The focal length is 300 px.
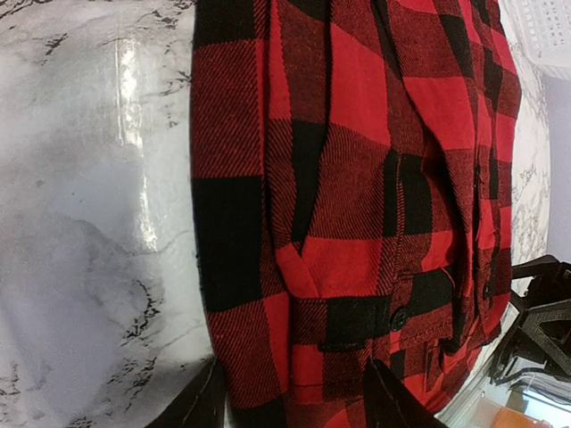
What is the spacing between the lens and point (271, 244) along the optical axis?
92 mm

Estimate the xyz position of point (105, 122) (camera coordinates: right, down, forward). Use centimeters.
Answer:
(-5.0, -2.6, 6.8)

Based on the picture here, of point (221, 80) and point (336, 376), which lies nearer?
point (221, 80)

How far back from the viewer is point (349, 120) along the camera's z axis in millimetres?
96

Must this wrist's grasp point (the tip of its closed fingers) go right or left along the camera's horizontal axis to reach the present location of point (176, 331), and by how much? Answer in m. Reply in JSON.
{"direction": "left", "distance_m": 0.037}

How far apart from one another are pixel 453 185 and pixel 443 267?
0.04 m

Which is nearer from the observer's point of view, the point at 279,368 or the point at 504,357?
the point at 279,368

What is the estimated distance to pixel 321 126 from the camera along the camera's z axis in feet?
0.30

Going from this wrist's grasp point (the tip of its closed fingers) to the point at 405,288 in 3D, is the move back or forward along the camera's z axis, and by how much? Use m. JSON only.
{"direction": "forward", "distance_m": 0.031}

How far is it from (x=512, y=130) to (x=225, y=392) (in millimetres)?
278

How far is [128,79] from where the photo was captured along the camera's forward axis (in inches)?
2.74

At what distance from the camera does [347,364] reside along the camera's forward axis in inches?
3.95

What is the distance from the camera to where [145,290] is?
0.08 metres

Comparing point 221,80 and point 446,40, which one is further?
point 446,40

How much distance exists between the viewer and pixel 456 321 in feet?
0.48

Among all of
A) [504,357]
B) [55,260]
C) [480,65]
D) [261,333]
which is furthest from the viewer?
[504,357]

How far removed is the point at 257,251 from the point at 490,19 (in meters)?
0.27

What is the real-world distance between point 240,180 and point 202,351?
5.8 cm

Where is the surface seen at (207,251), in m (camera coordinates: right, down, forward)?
(-0.025, 0.009, 0.086)

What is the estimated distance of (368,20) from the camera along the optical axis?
10.0 cm

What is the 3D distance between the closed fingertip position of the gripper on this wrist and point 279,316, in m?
0.02

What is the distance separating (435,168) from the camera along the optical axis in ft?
0.42

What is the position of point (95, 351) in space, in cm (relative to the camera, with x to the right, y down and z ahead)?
(-5.9, 4.0, 7.2)

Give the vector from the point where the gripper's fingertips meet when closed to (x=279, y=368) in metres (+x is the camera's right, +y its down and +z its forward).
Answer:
(-0.005, 0.000, 0.006)

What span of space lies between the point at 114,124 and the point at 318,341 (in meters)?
0.09

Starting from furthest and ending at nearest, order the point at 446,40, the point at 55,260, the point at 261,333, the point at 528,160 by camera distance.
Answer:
the point at 528,160 → the point at 446,40 → the point at 261,333 → the point at 55,260

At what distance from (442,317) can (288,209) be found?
0.11 meters
